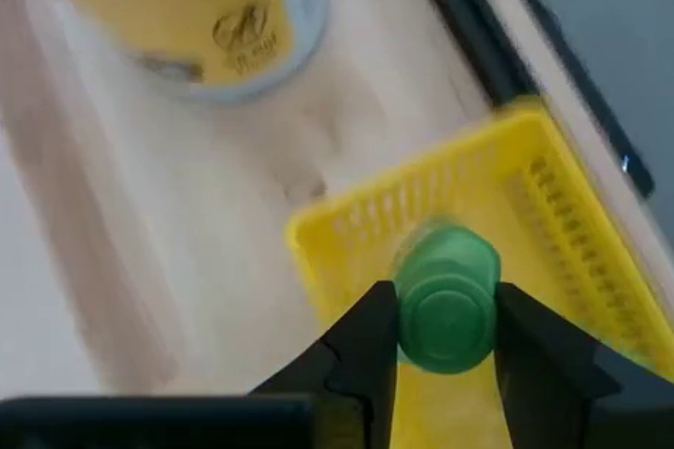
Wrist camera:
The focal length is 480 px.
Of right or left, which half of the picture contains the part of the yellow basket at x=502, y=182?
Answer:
Right
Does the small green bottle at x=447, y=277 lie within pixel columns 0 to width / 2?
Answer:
No
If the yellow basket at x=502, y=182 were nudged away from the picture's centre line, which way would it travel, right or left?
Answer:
Right
